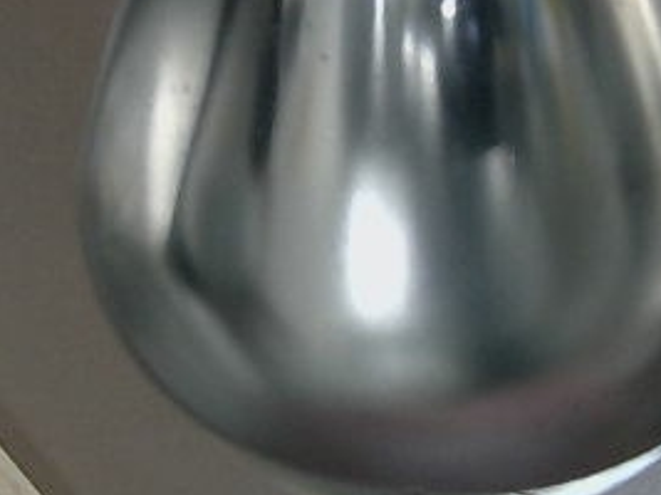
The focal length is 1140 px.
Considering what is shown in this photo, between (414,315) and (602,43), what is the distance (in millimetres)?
36

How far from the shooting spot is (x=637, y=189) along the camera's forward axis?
12.2 cm

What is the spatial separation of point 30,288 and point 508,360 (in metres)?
0.266

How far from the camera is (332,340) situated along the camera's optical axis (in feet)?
0.391

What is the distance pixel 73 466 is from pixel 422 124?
313 millimetres

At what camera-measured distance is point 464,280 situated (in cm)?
11.7

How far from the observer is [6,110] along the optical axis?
32.6 centimetres

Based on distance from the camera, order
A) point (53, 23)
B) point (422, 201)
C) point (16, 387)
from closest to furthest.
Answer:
point (422, 201), point (53, 23), point (16, 387)

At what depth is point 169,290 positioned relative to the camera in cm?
12.6

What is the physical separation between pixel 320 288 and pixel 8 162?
0.776 ft

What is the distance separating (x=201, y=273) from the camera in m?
0.124

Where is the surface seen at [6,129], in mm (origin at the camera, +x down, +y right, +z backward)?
(-33, -92, -329)

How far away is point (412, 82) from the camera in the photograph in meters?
0.118

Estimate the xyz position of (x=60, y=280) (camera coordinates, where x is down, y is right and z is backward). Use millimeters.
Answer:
(11, -84, -359)

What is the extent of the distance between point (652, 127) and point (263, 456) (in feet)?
0.186

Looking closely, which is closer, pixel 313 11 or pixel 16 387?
pixel 313 11

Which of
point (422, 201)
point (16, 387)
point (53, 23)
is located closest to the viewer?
point (422, 201)

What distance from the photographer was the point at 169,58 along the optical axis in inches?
5.12

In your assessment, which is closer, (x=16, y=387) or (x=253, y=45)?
(x=253, y=45)

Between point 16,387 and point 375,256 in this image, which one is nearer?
point 375,256

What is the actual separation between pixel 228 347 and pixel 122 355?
0.262 meters

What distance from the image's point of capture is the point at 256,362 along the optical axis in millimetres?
123

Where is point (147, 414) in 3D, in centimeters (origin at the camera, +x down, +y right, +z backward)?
(5.7, -6.3, -39.2)
